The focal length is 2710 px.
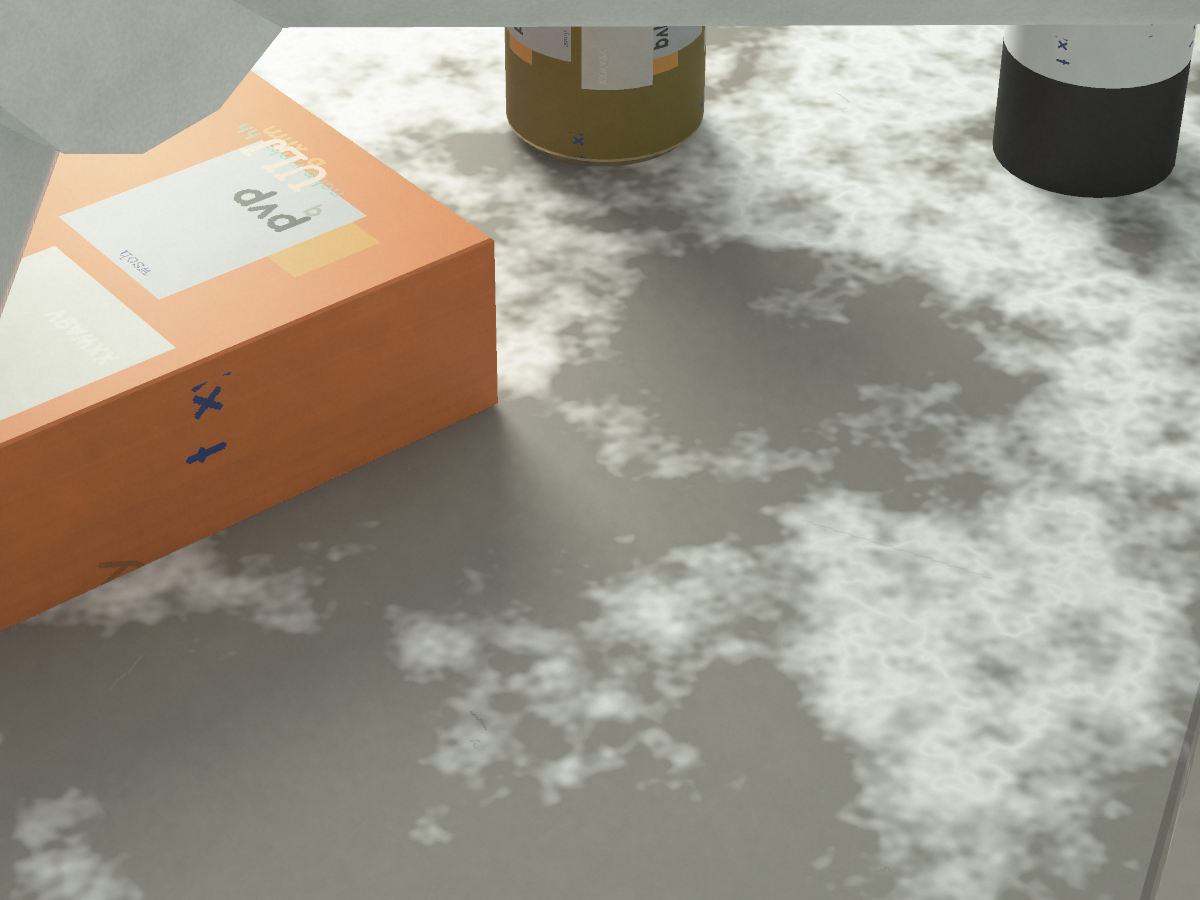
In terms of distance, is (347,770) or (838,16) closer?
(838,16)

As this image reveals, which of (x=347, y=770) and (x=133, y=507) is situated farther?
(x=133, y=507)

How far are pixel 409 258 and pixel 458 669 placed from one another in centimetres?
11.9

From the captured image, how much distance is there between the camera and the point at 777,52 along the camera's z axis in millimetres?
945

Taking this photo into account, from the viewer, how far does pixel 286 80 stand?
928 millimetres

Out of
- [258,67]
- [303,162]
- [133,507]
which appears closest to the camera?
[133,507]

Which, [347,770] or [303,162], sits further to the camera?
[303,162]

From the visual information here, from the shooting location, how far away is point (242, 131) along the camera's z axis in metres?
0.79

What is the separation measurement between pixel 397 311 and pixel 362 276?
0.01m

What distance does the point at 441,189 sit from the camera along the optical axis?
0.87 m

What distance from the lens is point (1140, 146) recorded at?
86.0cm

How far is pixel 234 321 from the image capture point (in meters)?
0.71

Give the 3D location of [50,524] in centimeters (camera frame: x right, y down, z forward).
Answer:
(-14.0, 1.9, 68.9)

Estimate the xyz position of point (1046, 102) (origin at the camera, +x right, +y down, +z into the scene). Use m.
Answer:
(0.141, -0.110, 0.855)

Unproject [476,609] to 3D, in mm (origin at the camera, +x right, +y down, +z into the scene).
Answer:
(-32, 42, 705)

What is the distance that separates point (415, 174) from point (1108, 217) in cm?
22.3

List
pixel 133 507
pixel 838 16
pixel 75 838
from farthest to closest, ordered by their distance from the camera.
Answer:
pixel 133 507 > pixel 75 838 > pixel 838 16

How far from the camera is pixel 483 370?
76.6 cm

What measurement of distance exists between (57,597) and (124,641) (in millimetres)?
24

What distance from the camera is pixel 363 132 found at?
90.0cm

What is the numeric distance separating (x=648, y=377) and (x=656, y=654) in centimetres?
12.2

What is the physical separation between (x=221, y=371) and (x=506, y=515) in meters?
0.09

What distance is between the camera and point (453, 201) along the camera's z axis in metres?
0.86
